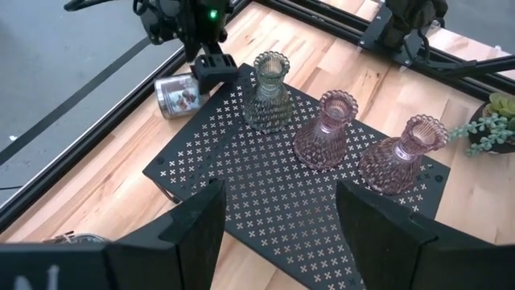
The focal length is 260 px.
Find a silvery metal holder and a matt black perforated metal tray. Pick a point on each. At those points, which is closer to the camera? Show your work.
Silvery metal holder: pixel (181, 101), depth: about 43.1 cm
Matt black perforated metal tray: pixel (282, 218), depth: about 29.2 cm
Compare the depths: 29.2 < 43.1
Closer: matt black perforated metal tray
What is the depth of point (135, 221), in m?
0.418
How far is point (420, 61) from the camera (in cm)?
57.0
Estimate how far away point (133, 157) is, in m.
0.470
